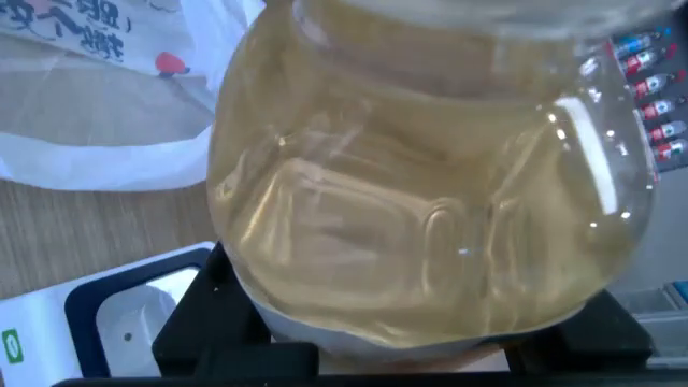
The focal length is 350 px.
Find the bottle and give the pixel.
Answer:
[430,215]

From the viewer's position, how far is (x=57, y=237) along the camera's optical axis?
237 mm

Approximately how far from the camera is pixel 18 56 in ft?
0.801

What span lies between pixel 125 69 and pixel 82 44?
0.111 ft

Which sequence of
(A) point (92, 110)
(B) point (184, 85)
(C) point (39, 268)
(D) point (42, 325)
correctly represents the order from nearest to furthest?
(D) point (42, 325) < (C) point (39, 268) < (A) point (92, 110) < (B) point (184, 85)

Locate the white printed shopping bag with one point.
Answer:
[97, 97]

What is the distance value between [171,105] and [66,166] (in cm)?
14.9

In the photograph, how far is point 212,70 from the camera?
13.37 inches

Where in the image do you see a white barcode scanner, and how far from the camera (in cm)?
(102,323), 19.4 cm

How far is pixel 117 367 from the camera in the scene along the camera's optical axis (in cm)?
19.3

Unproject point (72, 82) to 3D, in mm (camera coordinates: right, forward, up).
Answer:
(-210, 268, 86)

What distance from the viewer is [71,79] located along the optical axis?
26.8 centimetres

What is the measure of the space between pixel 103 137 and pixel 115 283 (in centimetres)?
13.0

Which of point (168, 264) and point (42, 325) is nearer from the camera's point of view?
point (42, 325)

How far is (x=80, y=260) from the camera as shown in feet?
0.799

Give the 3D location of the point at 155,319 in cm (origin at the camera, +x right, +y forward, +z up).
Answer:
(-11.7, 21.6, -7.9)

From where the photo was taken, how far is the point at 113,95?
0.957 ft

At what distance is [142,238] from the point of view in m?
0.284

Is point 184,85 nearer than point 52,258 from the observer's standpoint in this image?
No

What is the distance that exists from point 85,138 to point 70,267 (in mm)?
96
